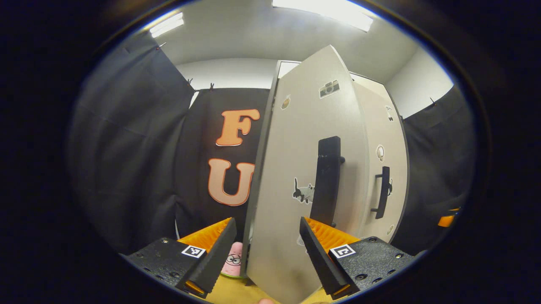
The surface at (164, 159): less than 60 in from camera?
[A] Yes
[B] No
[A] Yes

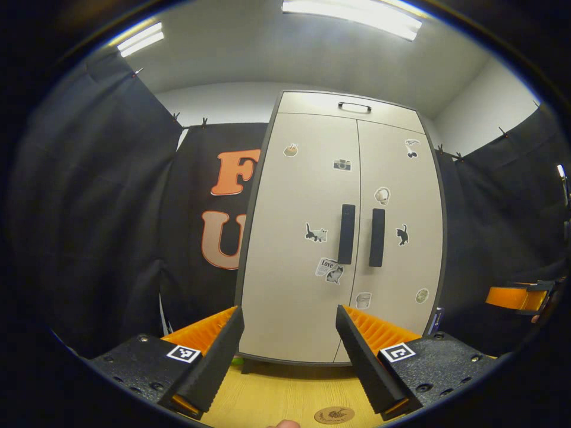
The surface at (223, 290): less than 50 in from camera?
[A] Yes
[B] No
[A] Yes

